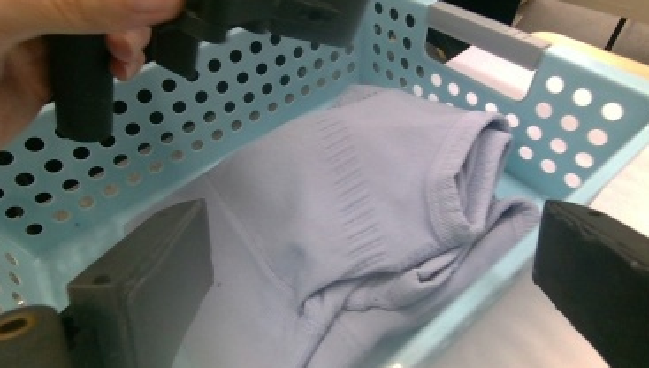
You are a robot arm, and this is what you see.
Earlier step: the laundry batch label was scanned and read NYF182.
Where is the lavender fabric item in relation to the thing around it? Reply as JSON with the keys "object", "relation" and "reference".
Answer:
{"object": "lavender garment", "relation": "in", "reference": "light blue basket"}
Camera-to-surface at (147, 158) range? Roughly is fine. Answer in a sentence.
Answer:
From where the picture was taken, the surface at (147, 158) is about 25 cm away.
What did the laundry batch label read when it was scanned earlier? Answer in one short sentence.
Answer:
The laundry batch label read NYF182.
Tell me the distance between the camera and the surface at (68, 128). Roughly is fine. Answer in a sentence.
Answer:
The surface at (68, 128) lies at roughly 17 cm from the camera.
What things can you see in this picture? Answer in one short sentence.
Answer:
I can see a light blue plastic basket, a lavender garment, black gripper parts and part of a person's hand.
Estimate depth: the folded lavender garment seen at (363, 200). Roughly is fine. Answer in a sentence.
Answer:
The distance from the camera to the folded lavender garment seen at (363, 200) comes out to 17 cm.
Need depth of the surface at (381, 291) from the camera. Roughly is fine. Answer in a sentence.
Answer:
The distance from the camera to the surface at (381, 291) is 16 cm.
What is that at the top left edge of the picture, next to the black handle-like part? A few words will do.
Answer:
A person's hand
